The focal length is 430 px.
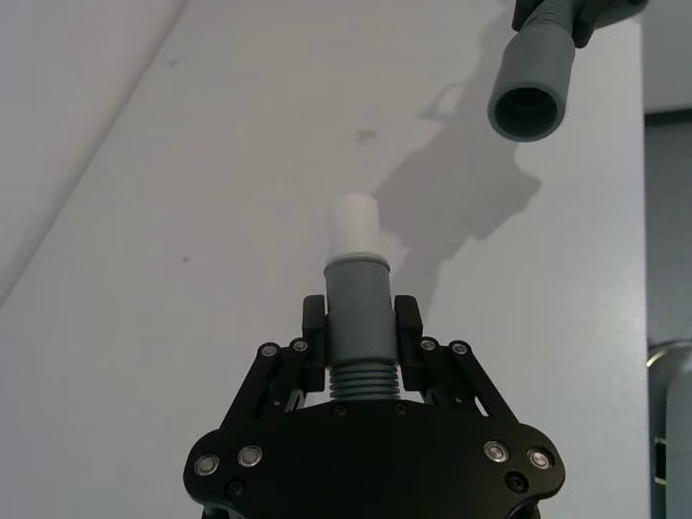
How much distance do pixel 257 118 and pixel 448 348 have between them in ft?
1.15

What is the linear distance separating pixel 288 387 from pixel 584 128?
0.32 meters

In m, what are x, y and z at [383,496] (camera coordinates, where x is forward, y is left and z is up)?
(0.089, -0.008, -0.050)

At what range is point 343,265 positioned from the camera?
165mm

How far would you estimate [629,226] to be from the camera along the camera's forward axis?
286 mm

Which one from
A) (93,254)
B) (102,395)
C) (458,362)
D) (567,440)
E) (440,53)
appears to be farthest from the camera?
(440,53)

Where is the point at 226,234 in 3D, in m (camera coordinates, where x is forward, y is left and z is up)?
(0.352, 0.098, 0.022)

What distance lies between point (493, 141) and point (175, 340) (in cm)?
29.5

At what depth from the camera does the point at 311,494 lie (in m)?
0.09

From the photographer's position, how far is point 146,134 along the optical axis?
17.23 inches

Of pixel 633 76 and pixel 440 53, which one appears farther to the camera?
pixel 440 53

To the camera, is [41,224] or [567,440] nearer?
[567,440]

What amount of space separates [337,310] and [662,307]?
1.00 m

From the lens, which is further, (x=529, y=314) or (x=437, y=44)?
(x=437, y=44)

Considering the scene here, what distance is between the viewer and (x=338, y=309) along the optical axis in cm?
15.9

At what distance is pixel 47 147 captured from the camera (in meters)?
0.40

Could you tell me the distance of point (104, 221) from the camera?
14.89 inches

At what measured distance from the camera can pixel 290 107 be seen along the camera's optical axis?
43.3 cm

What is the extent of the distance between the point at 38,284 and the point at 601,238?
0.44 m

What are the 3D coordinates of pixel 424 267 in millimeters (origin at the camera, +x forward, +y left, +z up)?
(312, -58, -5)

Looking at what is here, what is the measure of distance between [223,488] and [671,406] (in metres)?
0.80

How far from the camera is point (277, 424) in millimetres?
109

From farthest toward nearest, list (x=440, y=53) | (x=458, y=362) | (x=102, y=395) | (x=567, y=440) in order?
(x=440, y=53) > (x=102, y=395) > (x=567, y=440) > (x=458, y=362)
